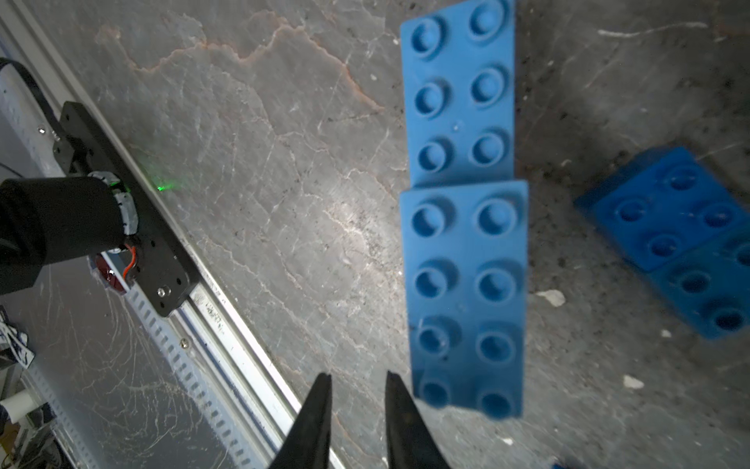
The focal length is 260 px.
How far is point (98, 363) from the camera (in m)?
0.344
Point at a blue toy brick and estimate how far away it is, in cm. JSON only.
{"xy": [457, 43], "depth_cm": 7.3}
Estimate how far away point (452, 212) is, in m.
0.069
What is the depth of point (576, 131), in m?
0.116
